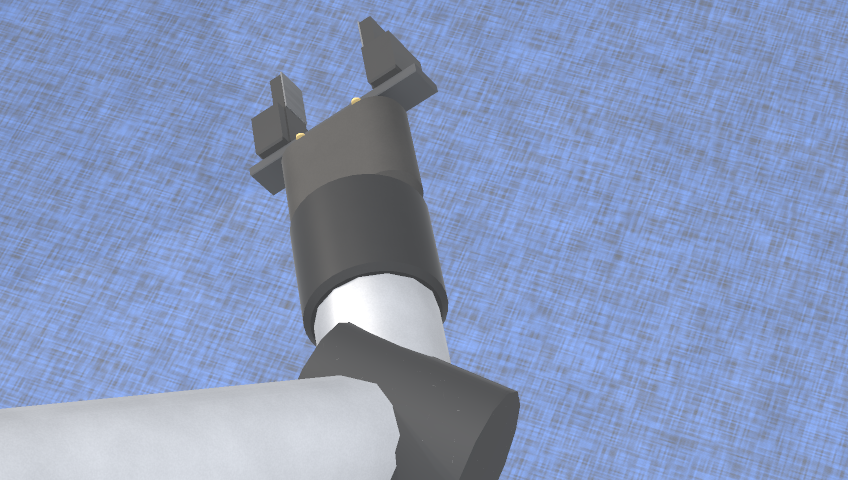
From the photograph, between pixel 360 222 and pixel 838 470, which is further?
pixel 838 470

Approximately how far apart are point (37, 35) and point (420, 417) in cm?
187.9

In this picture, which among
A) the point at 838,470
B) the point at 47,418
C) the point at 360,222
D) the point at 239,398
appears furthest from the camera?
the point at 838,470

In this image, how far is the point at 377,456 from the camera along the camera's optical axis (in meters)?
0.890

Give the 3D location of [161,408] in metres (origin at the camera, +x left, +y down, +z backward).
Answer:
(0.100, 0.064, -0.833)

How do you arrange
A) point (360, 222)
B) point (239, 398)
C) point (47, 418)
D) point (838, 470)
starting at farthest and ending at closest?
point (838, 470) → point (360, 222) → point (239, 398) → point (47, 418)

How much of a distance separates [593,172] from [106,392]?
62.4 centimetres

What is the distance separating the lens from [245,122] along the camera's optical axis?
2.602 meters

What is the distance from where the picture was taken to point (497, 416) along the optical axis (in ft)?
2.989

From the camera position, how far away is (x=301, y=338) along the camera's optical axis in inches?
94.98

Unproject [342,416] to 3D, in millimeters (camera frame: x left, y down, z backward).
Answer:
(33, 71, -882)

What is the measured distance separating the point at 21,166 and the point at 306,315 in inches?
64.60

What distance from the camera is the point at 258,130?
1092mm

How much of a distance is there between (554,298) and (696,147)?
0.281m

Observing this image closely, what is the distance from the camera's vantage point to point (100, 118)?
260.6 cm

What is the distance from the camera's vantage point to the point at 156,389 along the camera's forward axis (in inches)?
93.38

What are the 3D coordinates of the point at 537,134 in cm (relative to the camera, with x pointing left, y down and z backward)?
(-13.5, -12.5, -259.0)

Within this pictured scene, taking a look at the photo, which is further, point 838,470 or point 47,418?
point 838,470

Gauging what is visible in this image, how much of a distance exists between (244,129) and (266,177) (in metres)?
1.519

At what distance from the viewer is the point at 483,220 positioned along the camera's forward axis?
2512 millimetres

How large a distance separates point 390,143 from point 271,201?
150.9 centimetres

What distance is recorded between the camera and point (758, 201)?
2528 mm

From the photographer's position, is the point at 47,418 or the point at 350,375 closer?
the point at 47,418
